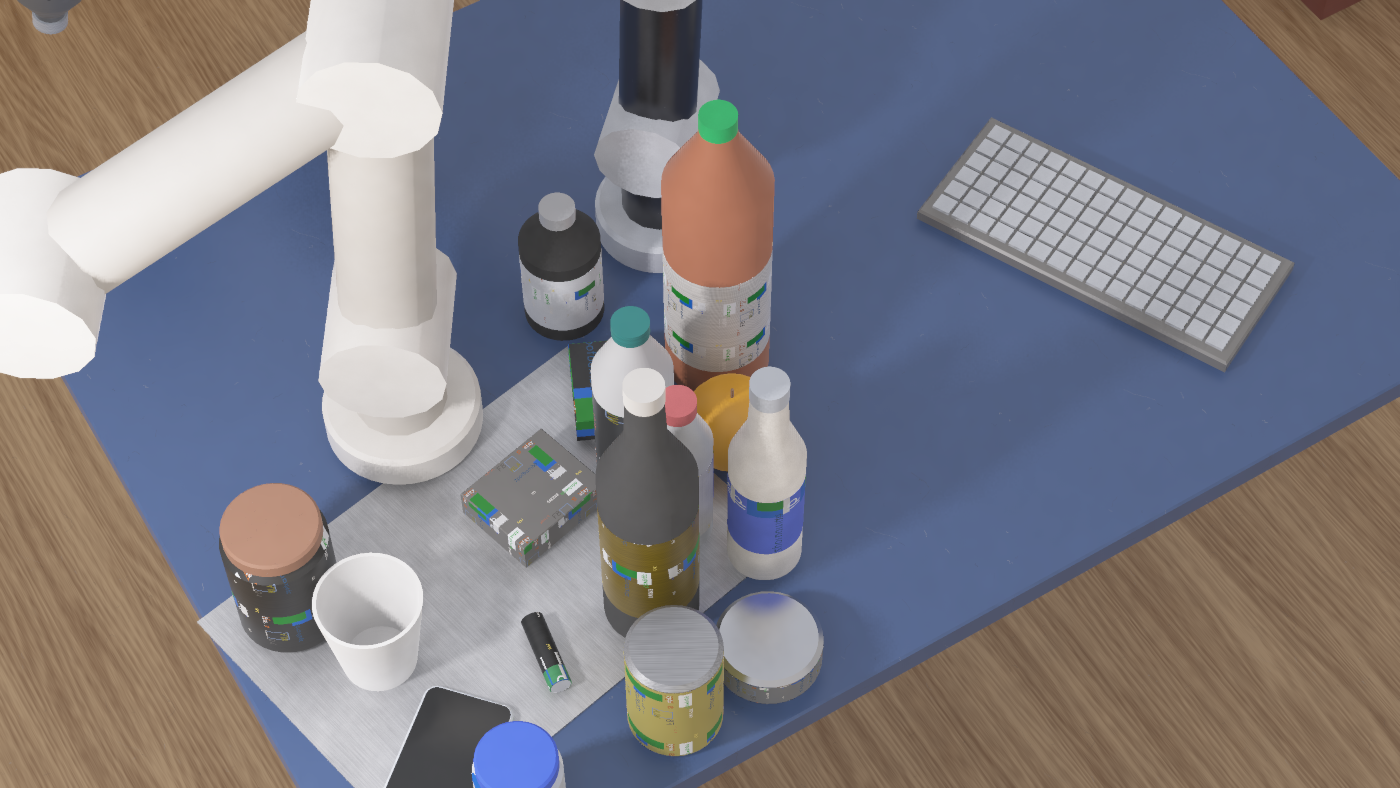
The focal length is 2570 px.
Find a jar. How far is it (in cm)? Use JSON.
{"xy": [276, 563], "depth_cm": 190.7}
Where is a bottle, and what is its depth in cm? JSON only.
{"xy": [717, 251], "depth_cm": 198.4}
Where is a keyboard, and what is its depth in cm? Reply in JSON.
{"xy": [1107, 243], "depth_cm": 222.1}
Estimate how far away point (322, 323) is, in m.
2.196
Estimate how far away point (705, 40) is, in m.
2.380
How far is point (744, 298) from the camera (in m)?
2.043
